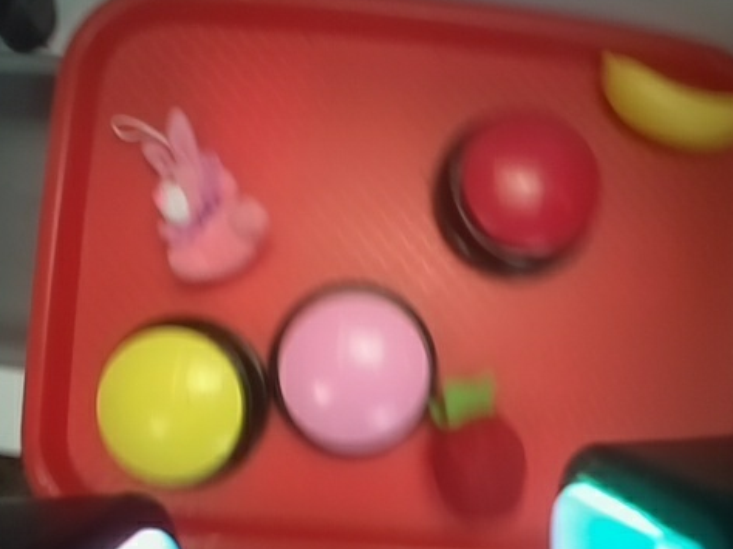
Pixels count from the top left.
Estimate the pink button at pixel <354, 351>'s real width, not how big it looks in the image.
A) 21mm
B) 74mm
C) 40mm
D) 11mm
=> B)
What's the camera's distance to the small pink plush bunny?
A) 244mm
B) 125mm
C) 479mm
D) 64mm
=> A)
Does the red plush strawberry measure less than 80mm from side to side?
A) Yes
B) No
=> A)
Whats the length of the red plush strawberry
A) 99mm
B) 141mm
C) 49mm
D) 70mm
=> D)
Tell me how far into the scene the red tray sits, measured from the camera.
A) 177mm
B) 278mm
C) 113mm
=> B)
